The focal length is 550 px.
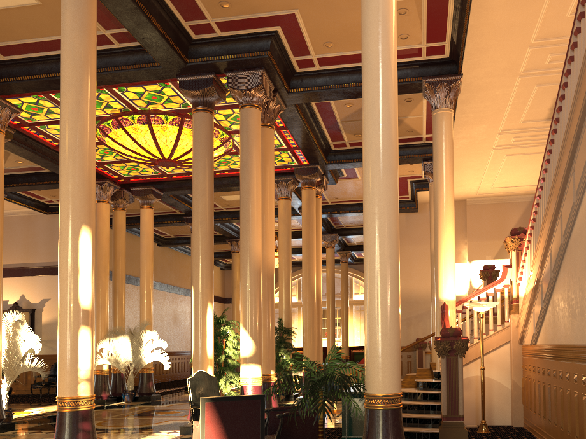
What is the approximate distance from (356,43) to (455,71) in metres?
1.81

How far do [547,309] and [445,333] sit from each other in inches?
53.1

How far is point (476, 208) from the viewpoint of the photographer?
18.8 meters

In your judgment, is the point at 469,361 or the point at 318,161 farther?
the point at 318,161

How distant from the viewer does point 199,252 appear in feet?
30.6

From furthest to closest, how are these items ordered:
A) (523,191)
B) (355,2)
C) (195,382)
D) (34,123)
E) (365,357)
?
(523,191) → (34,123) → (355,2) → (195,382) → (365,357)

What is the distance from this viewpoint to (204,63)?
9.53 m

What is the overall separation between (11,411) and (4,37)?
6.42 m

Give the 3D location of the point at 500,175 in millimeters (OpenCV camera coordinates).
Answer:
(6090, -1310, 16387)

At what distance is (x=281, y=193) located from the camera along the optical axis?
600 inches

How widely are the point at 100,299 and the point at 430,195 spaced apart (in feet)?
29.2

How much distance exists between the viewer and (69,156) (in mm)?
6198

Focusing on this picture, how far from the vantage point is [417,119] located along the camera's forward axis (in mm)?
12325

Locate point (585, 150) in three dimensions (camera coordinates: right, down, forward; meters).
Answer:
(2.84, -0.68, 5.41)

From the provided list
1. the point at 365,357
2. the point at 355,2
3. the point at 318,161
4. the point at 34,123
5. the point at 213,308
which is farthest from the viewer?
the point at 318,161

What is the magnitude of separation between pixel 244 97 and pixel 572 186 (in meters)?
5.65

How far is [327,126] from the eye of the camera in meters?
12.7

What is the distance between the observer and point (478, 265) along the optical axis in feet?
60.1

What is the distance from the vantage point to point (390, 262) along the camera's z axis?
520cm

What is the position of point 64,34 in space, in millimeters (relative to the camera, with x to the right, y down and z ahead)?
(-2393, -1882, 6512)

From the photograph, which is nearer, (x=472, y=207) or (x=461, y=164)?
(x=461, y=164)

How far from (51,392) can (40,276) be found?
156 inches
